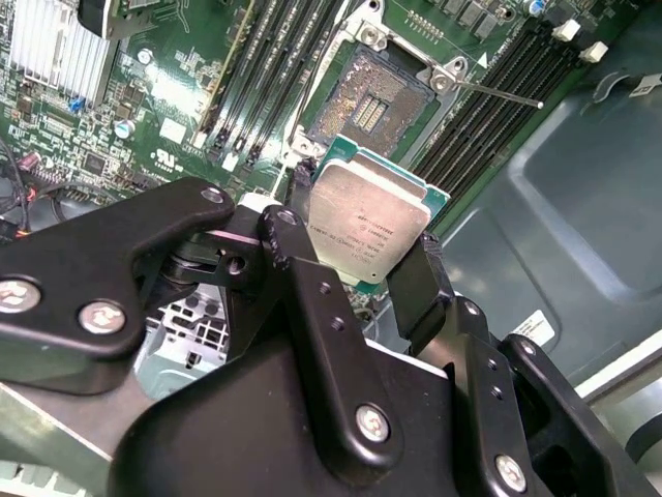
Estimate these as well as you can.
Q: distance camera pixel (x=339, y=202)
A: 5.6 inches
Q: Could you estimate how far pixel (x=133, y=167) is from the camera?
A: 10.1 inches
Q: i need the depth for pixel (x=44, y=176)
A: 10.1 inches
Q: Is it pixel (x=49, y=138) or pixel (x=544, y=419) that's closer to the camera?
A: pixel (x=544, y=419)
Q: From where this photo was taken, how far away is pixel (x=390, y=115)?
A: 9.3 inches
